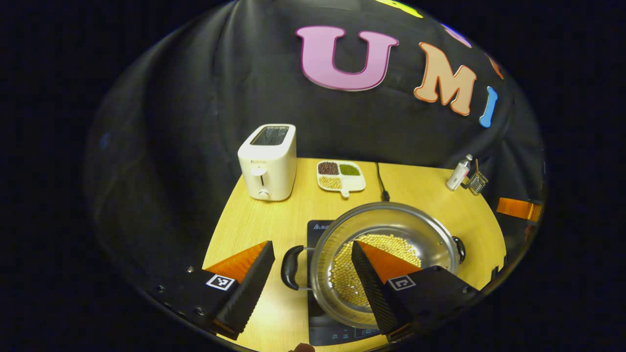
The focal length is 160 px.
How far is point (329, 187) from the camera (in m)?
0.456
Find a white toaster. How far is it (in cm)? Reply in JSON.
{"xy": [268, 162], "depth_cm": 33.1}
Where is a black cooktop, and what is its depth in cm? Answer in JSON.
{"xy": [318, 227], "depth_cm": 30.8}
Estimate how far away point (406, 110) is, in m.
0.438
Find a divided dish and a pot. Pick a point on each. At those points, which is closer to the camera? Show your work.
Divided dish: at (341, 176), depth: about 50.0 cm
Pot: at (386, 234), depth: about 25.4 cm
Depths: 25.4 < 50.0
Answer: pot
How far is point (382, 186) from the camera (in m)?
0.468
